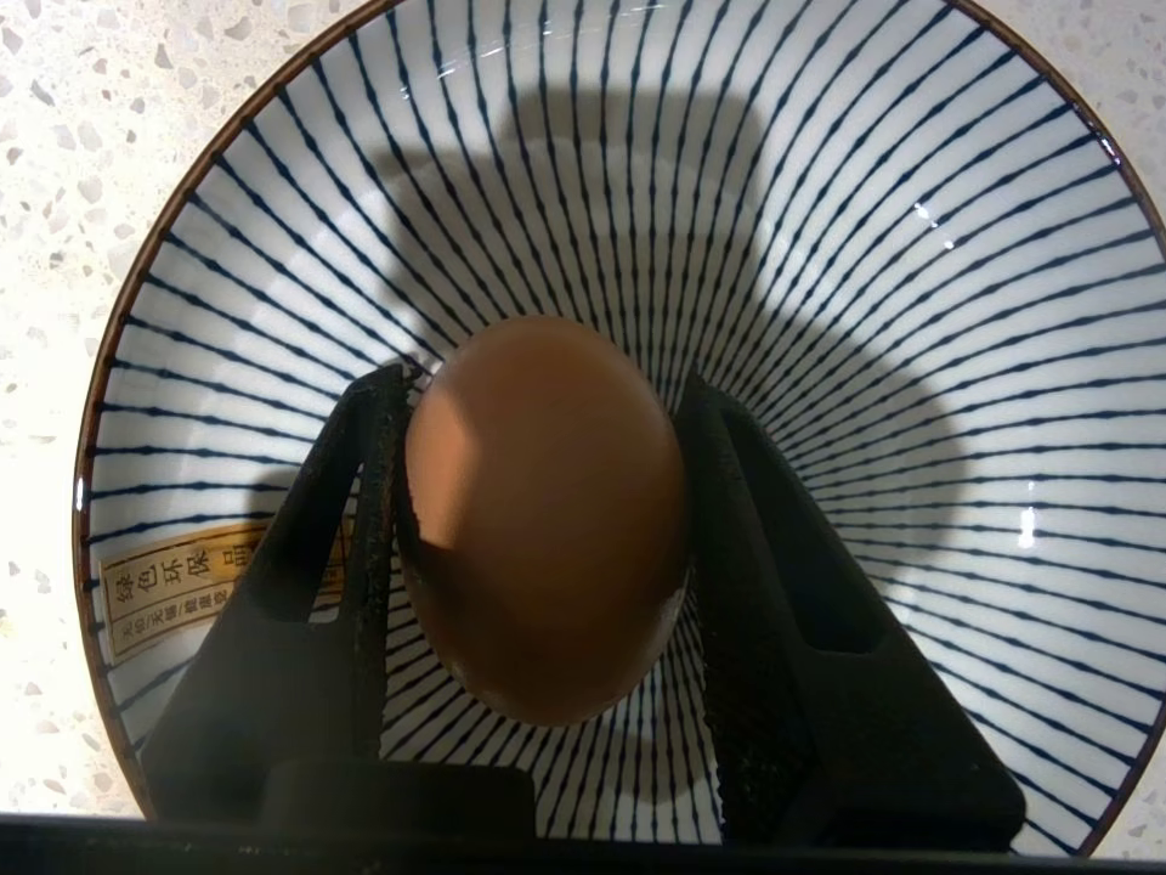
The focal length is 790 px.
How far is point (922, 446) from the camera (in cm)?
15.2
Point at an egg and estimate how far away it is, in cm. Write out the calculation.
Position in the image: (544, 517)
Edges: (409, 521), (686, 521)
Span in pixels = 686 - 409 = 277 px
Actual span ~ 3.9 cm
Distance = focal length * actual span / span in pixels = 790 * 3.9 / 277 = 11.1 cm
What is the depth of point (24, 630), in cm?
13.9
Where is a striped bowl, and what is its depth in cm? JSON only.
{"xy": [904, 244], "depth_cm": 14.5}
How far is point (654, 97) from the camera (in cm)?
13.8
